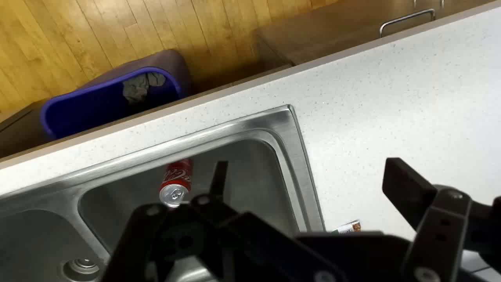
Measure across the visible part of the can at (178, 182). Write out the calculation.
Physical size ≈ 5.3 cm
Opposite edges: (163, 177), (190, 186)
Apparent size = sqrt((190 - 163)^2 + (186 - 177)^2) = 28 px
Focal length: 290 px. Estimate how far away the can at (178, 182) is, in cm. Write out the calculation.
Distance = focal length * physical size / apparent size = 290 * 5.3 / 28 = 54.9 cm
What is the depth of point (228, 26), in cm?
118.7
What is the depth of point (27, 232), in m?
0.641
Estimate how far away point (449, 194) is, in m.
0.114
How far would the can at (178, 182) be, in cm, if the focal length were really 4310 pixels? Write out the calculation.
Distance = focal length * physical size / apparent size = 4310 * 5.3 / 28 = 815.8 cm
